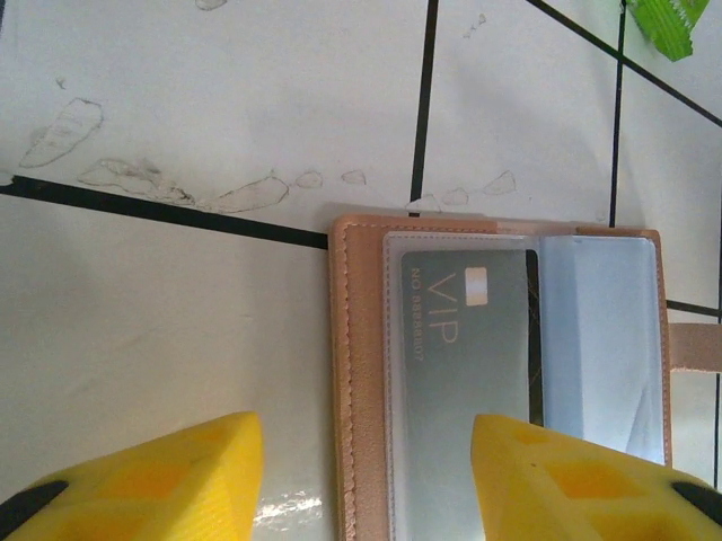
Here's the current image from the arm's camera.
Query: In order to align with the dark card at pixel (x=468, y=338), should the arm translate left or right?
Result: Right
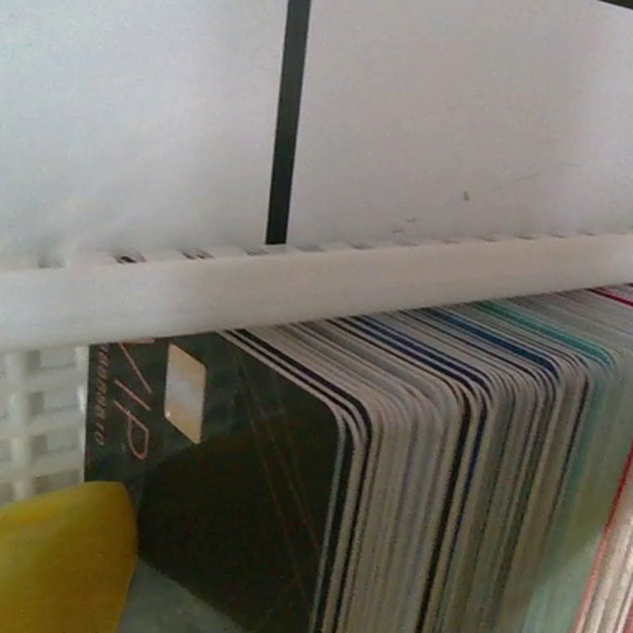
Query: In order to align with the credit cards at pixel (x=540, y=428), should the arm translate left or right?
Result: Right
